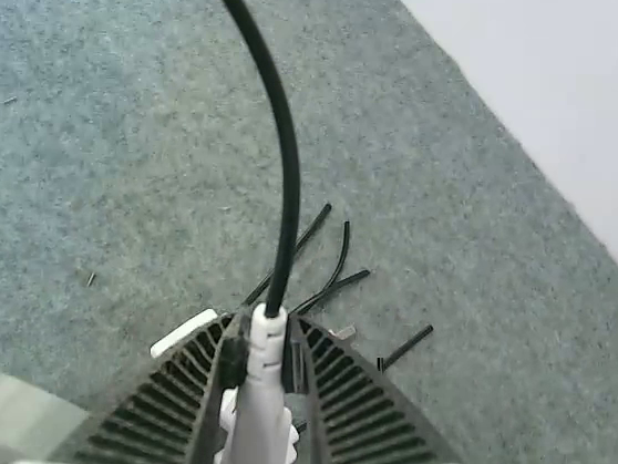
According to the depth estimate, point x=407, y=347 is 371 millimetres from the camera.
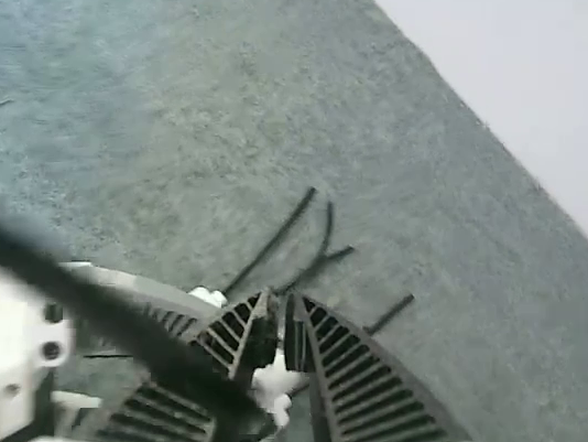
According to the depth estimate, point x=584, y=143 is 412 millimetres from the camera.
